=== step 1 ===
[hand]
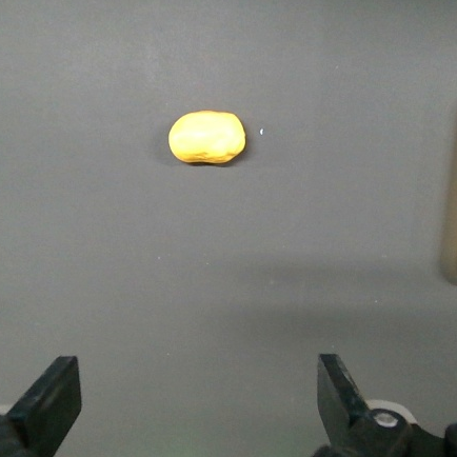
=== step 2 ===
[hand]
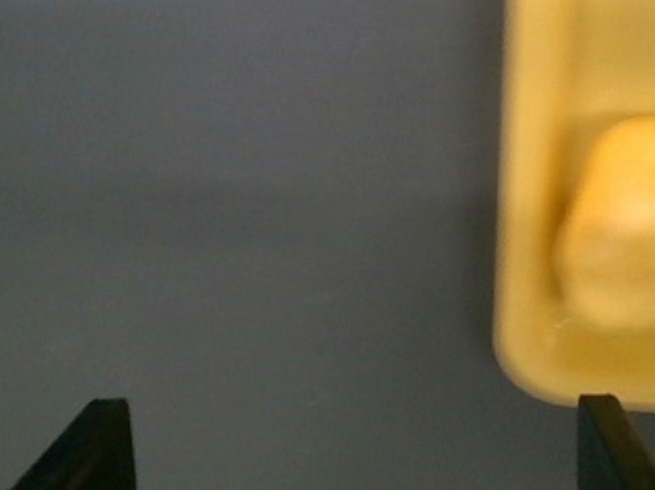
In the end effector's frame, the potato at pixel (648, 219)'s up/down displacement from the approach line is 2.6cm up.
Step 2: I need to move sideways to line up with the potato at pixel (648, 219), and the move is 10.5cm right.
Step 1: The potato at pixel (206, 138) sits 36.3cm from the gripper's fingertips.
